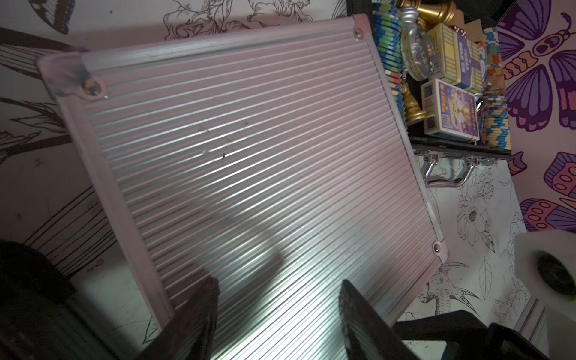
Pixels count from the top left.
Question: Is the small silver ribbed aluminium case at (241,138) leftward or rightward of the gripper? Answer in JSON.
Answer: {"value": "left"}

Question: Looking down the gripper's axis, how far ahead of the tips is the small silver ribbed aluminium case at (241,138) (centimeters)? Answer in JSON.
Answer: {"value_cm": 4.7}

